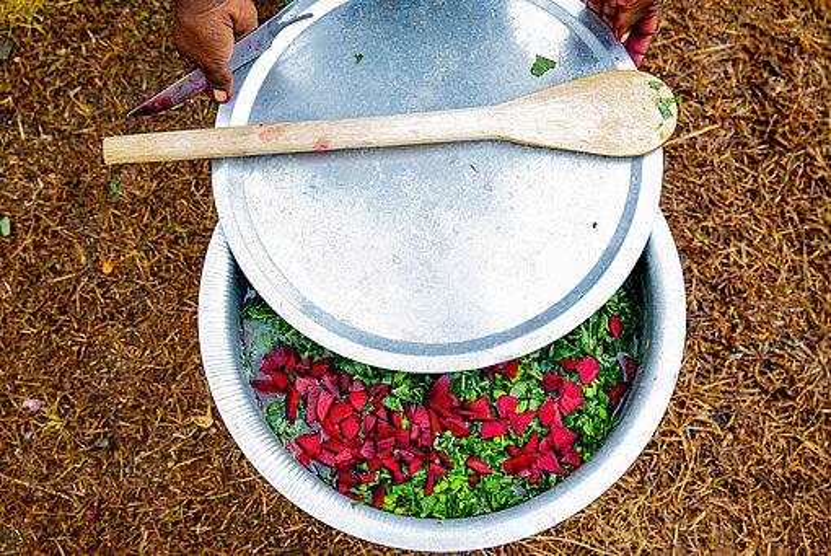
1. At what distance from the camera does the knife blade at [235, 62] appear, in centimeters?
The distance from the camera to the knife blade at [235, 62] is 68.0 centimeters.
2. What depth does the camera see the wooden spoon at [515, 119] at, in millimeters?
Along the camera's viewing axis, the wooden spoon at [515, 119] is 640 millimeters out.
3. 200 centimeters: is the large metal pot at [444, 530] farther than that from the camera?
no
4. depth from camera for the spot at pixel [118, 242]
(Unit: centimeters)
The spot at pixel [118, 242] has a depth from the camera of 91.6 centimeters.
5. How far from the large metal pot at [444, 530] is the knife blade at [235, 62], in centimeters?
As the crow flies, the knife blade at [235, 62] to the large metal pot at [444, 530] is 44.0 centimeters.
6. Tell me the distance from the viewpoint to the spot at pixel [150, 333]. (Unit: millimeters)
The spot at pixel [150, 333] lies at roughly 899 millimeters from the camera.
